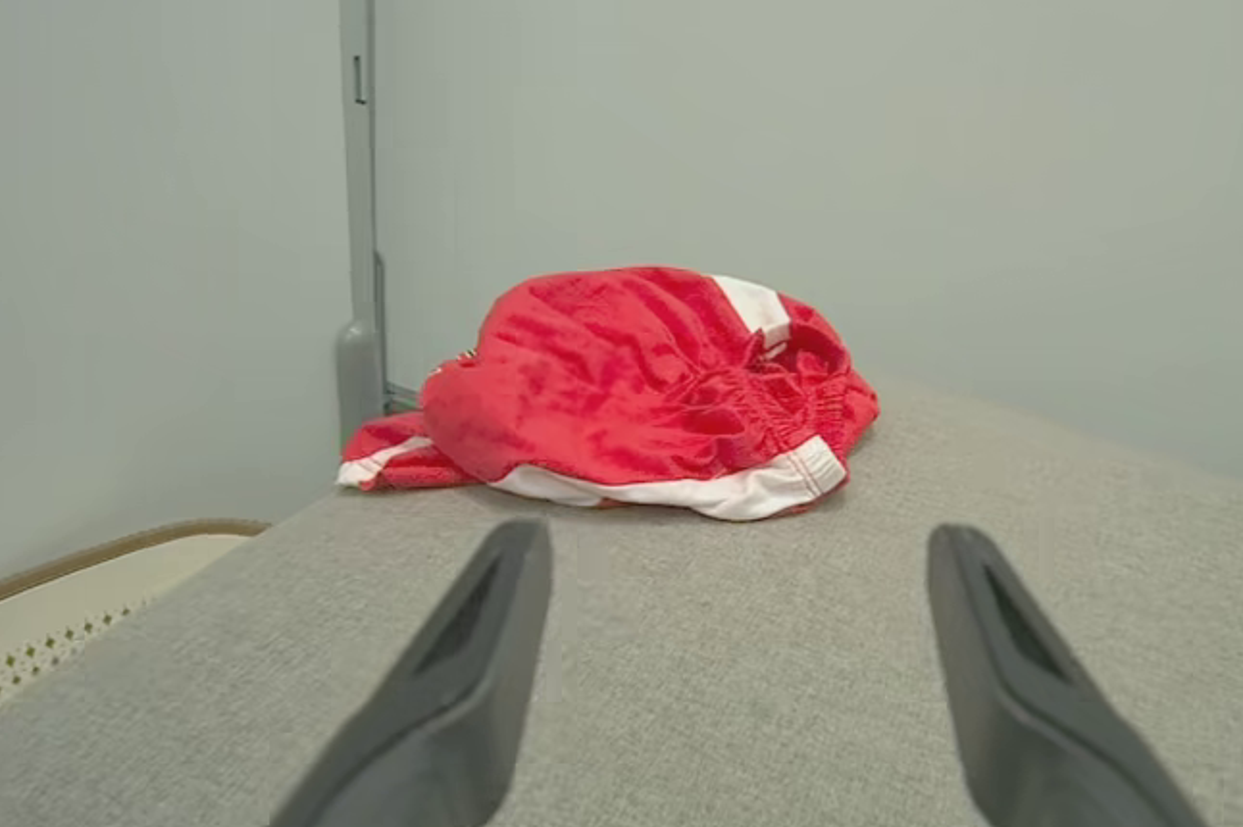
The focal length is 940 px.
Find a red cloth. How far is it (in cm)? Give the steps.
Location: (653, 385)
Edges: (435, 371), (876, 408)
Span in pixels = sqrt((876 - 435)^2 + (408 - 371)^2) = 443 px
Physical span ≈ 20.7 cm
Distance = focal length * physical span / span in pixels = 940 * 20.7 / 443 = 43.9 cm
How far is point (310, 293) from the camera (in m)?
0.768
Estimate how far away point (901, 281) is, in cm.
83.5
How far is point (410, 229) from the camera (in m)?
1.015
